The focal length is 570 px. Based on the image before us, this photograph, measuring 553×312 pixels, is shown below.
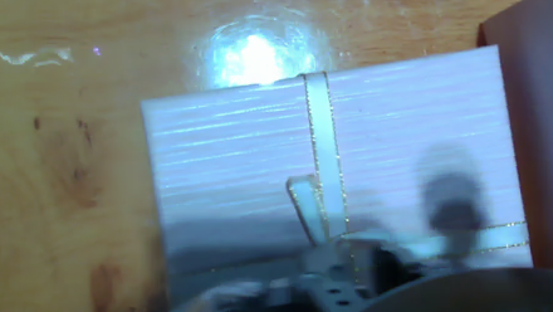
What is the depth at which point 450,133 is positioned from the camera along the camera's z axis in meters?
0.237

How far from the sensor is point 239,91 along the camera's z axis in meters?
0.231

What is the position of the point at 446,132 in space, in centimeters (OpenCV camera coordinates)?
(7.0, -1.0, 23.7)

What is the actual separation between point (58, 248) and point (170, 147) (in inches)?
3.05

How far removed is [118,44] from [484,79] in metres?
0.161

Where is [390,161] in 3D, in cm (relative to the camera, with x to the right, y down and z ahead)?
(4.7, 0.2, 23.5)

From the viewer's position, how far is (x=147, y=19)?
0.260 meters

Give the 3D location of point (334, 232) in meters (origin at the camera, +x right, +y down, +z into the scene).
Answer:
(0.024, 0.031, 0.233)

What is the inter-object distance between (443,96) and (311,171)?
0.063 metres

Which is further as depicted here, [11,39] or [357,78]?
[11,39]

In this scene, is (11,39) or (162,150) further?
(11,39)

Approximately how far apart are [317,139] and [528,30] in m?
0.095

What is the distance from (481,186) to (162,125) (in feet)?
0.437

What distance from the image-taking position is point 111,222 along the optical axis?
0.260 metres

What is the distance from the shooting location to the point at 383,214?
235mm

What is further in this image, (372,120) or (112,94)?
(112,94)

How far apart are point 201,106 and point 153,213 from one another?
62mm

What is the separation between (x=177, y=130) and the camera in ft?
0.751

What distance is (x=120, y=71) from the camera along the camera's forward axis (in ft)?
0.851

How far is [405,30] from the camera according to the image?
26.9 centimetres

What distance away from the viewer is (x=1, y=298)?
0.839ft
